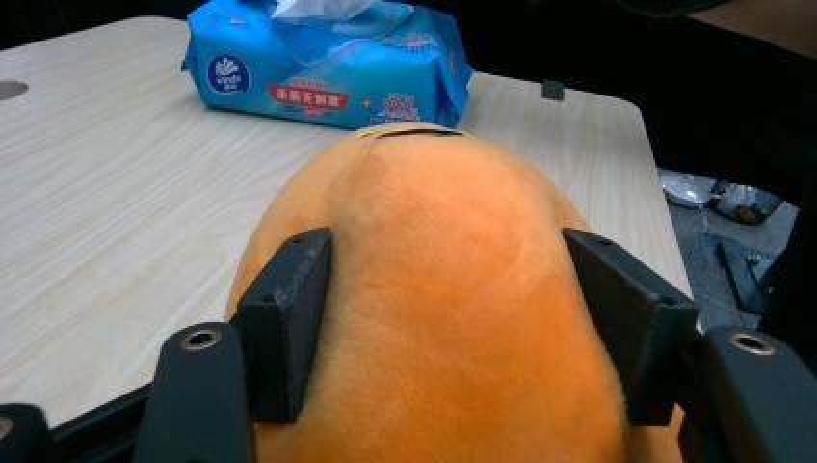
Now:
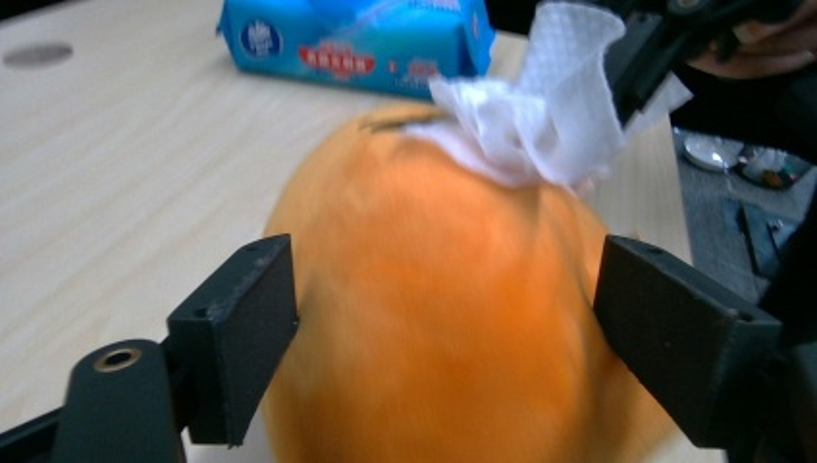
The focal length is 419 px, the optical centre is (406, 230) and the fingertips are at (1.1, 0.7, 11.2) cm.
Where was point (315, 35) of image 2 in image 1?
[285, 72]
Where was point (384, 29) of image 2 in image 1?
[357, 64]
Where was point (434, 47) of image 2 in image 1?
[409, 82]
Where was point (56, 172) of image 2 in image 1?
out of view
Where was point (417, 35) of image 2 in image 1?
[391, 70]
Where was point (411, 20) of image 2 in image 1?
[385, 54]
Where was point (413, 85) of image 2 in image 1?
[389, 120]
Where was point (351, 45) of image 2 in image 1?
[323, 81]
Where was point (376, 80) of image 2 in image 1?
[350, 115]
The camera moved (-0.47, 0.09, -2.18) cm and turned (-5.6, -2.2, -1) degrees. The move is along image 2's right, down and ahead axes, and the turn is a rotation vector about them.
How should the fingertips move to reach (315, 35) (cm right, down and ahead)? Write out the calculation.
Match in image 1: (285, 72)
Lens distortion: small
With the camera's turn undone = (285, 72) rotated by (5.6, 2.2, 1) degrees = (301, 23)
Parallax in x = 301 - 315 = -14 px
Pixels from centre = 301 - 406 = -105 px
Depth = (focal length · move right - pixels from centre · move ahead) / parallax = (419 · (-0.47) - (-105) · (-2.18)) / (-14) = (-196.93 - 228.9) / (-14) = -425.83 / (-14) = 30.4 cm
Right of the camera ≈ -6.7 cm
Down from the camera ≈ -14.3 cm
Offset = (right, down, depth) - fingertips = (-6.7, -14.3, 30.4) - (1.1, 0.7, 11.2) = (-7.8, -15.0, 19.2) cm
Between the fingers? no
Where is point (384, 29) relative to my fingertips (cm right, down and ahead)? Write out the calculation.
Match in image 1: (357, 64)
Lens distortion: small
With the camera's turn undone = (357, 64) rotated by (5.6, 2.2, 1) degrees = (375, 15)
Parallax in y = 15 - 29 = -14 px
Pixels from centre = 15 - 230 = -215 px
Depth = (focal length · move down - pixels from centre · move ahead) / parallax = (419 · 0.09 - (-215) · (-2.18)) / (-14) = (37.71 - 468.7) / (-14) = -430.99 / (-14) = 30.8 cm
Right of the camera = (x - centre x) · depth / focal length = (384 - 406) · 30.8 / 419 = -1.6 cm
Down from the camera = (y - centre y) · depth / focal length = (29 - 230) · 30.8 / 419 = -14.8 cm
Offset = (right, down, depth) - fingertips = (-1.6, -14.8, 30.8) - (1.1, 0.7, 11.2) = (-2.7, -15.5, 19.6) cm
Between the fingers? no
